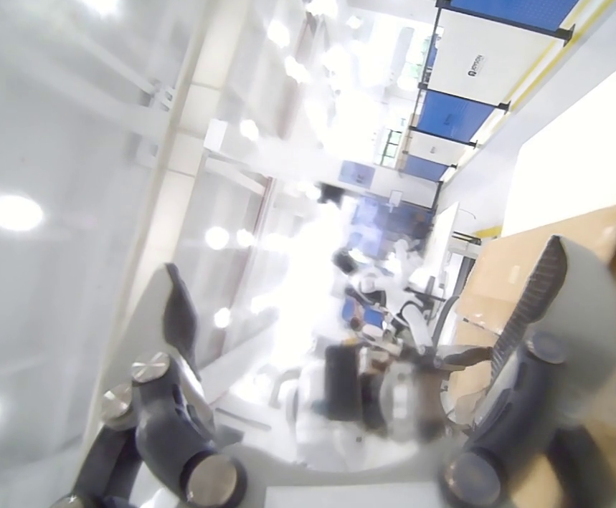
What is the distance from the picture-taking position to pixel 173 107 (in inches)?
208.77

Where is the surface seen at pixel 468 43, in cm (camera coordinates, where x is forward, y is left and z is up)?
(311.7, -154.3, 205.9)

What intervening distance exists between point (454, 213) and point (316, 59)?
221.86 inches

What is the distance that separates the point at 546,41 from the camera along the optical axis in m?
2.731

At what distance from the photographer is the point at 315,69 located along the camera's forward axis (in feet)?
22.162

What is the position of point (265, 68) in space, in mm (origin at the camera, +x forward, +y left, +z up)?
(6300, 788, 3350)

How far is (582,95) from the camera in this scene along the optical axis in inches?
85.04

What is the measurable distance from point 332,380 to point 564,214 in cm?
54.3

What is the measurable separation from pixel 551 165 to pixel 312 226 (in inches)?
254.36

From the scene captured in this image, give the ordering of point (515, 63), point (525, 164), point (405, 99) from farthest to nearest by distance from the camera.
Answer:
point (405, 99), point (515, 63), point (525, 164)

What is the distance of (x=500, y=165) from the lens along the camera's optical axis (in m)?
3.630

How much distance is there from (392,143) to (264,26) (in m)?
3.025

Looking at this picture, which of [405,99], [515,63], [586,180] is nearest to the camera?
[586,180]

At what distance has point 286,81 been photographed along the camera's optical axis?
22.084ft

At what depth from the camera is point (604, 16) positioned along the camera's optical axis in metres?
2.046

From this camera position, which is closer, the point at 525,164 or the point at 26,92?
the point at 525,164

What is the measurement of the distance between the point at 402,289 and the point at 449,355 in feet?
8.263

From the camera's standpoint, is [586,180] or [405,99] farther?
[405,99]

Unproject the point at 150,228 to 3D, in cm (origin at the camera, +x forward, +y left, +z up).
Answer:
(544.7, 235.6, 37.4)

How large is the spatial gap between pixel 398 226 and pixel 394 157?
1.335 metres

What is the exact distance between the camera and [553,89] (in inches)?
106.49

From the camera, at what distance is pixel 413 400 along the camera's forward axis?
34.2cm

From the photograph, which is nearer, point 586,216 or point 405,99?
point 586,216
